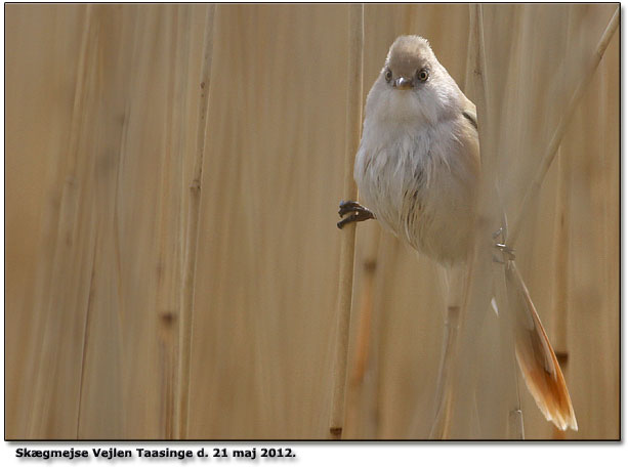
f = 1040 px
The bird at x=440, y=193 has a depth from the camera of 0.402 m.
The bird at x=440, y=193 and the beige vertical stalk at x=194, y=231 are 0.098 m apart.
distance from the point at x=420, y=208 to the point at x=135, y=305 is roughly 0.122 m
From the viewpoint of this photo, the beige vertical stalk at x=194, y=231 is 0.372 m away.
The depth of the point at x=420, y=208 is 0.408 m.
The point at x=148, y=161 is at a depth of 0.435 m.
